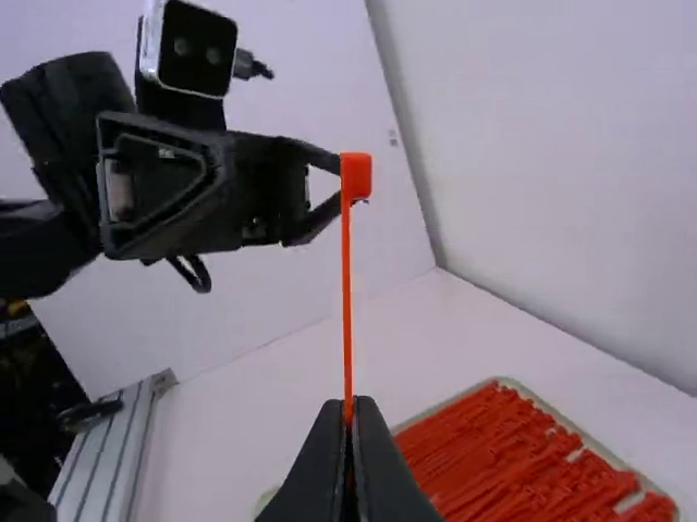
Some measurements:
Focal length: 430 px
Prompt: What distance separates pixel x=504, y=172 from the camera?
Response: 67.6cm

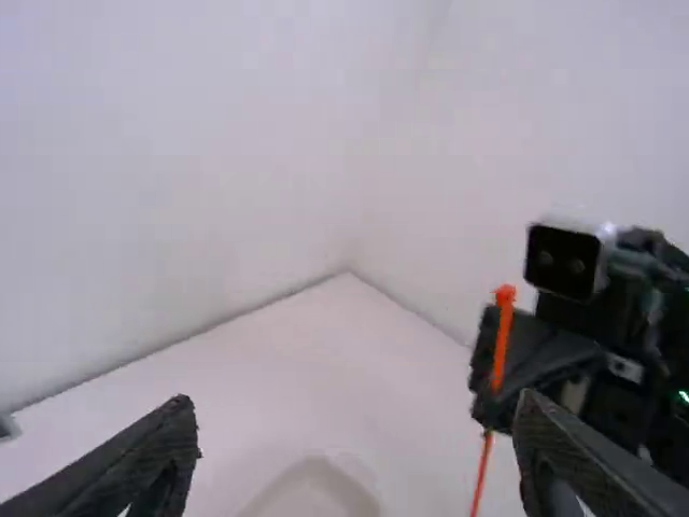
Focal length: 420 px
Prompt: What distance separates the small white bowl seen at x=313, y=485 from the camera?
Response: 51.2cm

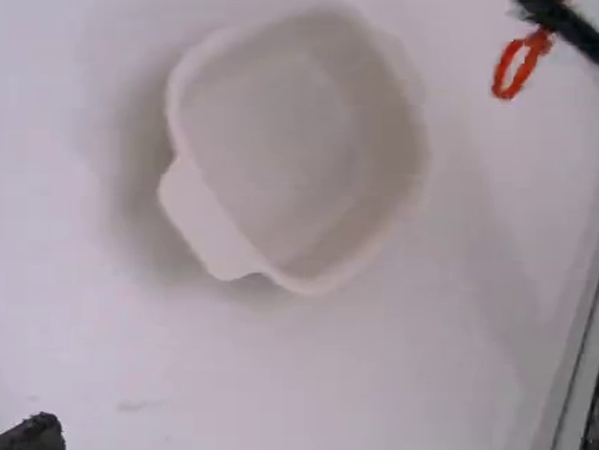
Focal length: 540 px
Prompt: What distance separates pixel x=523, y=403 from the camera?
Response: 45.9cm

